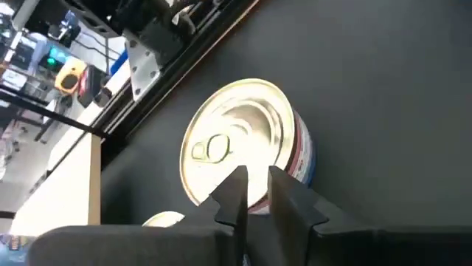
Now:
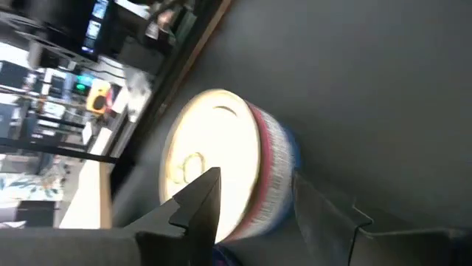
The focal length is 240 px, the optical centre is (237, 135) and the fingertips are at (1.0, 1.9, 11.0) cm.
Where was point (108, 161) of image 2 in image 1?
[99, 135]
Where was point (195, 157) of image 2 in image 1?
[221, 137]
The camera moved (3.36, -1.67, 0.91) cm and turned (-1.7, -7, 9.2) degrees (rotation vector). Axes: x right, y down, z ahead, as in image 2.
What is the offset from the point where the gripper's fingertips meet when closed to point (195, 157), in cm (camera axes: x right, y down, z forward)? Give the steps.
Same point in image 1: (221, 137)
Lens distortion: small
Without the rotation = (221, 137) rotated by (1.7, 7, -9.2) degrees = (250, 130)
Disparity in x = 250 - 195 = 55 px
Pixels from centre = 250 - 237 = 13 px
Depth = (focal length * move right - pixels from centre * move ahead) / disparity = (240 * 3.36 - 13 * 0.91) / 55 = (806.4 - 11.83) / 55 = 794.57 / 55 = 14.4 cm
Right of the camera = (x - centre x) * depth / focal length = (195 - 237) * 14.4 / 240 = -2.5 cm
Down from the camera = (y - centre y) * depth / focal length = (157 - 135) * 14.4 / 240 = 1.3 cm
From the fingertips = (right, down, depth) - fingertips = (-2.5, 1.3, 14.4) - (1.0, 1.9, 11.0) = (-3.5, -0.6, 3.4) cm
Between the fingers? no
